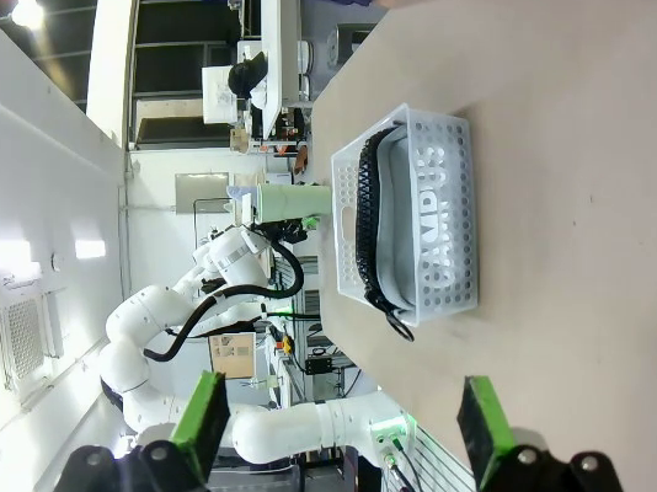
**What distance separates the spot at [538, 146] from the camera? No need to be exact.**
approximately 36 centimeters

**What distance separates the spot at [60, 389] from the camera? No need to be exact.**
approximately 316 centimeters

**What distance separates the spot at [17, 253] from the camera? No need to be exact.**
approximately 286 centimeters

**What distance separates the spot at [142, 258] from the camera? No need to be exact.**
approximately 545 centimeters

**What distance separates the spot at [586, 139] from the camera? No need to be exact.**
approximately 30 centimeters

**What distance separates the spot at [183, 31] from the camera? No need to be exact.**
approximately 481 centimeters

